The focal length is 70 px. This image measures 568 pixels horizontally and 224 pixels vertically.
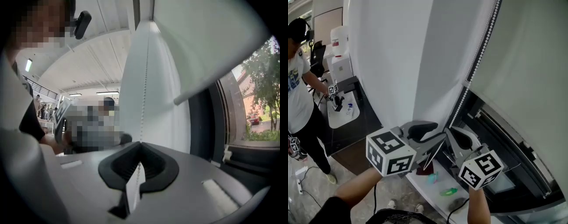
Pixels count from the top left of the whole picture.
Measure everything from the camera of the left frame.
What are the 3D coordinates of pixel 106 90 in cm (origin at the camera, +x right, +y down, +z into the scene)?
(-177.7, -105.8, 306.9)

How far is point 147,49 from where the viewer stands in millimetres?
253

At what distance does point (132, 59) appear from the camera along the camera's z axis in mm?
235

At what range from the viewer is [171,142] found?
0.556 ft

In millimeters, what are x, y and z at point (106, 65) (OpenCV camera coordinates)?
(-1123, -1509, 1759)

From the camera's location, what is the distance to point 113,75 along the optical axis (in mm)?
2287

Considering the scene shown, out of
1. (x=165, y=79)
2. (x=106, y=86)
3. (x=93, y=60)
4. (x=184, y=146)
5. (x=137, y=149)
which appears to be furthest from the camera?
(x=106, y=86)

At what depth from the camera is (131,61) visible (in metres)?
0.232

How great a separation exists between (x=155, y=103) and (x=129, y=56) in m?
0.239

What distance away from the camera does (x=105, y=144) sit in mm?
85

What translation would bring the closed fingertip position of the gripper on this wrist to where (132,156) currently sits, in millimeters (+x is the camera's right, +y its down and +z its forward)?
(-5, 10, -27)

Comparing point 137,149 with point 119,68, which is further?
point 119,68

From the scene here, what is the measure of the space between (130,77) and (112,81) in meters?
3.067

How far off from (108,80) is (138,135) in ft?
10.288

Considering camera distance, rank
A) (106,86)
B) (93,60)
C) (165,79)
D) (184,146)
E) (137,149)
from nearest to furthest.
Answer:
(137,149) < (184,146) < (165,79) < (93,60) < (106,86)

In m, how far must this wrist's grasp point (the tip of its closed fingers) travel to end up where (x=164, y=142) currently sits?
0.104

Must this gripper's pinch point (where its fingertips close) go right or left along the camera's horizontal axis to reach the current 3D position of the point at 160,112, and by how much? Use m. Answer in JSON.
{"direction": "right", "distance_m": 0.063}

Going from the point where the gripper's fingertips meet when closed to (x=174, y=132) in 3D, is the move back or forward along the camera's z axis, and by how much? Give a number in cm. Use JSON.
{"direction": "forward", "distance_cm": 7.0}

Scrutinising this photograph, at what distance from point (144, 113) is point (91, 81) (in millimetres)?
3638

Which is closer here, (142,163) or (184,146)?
(142,163)

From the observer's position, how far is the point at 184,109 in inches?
7.49

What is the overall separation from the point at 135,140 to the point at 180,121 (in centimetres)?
14.4

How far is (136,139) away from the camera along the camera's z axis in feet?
0.572

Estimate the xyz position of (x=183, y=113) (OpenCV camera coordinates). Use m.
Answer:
(0.135, 0.007, 0.188)

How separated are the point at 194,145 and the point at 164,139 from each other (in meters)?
0.094

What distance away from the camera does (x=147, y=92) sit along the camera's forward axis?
20.3 centimetres
